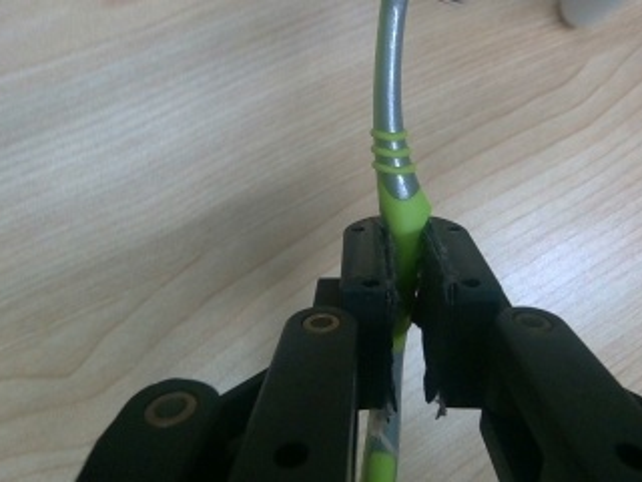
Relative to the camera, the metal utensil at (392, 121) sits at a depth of 0.090 meters.
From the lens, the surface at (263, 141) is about 0.158 meters away.
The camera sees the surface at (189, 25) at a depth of 0.157 meters.
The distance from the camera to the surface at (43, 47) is 0.156 meters.
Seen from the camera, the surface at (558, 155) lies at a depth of 0.161 meters.
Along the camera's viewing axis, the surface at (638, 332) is 0.162 meters out.
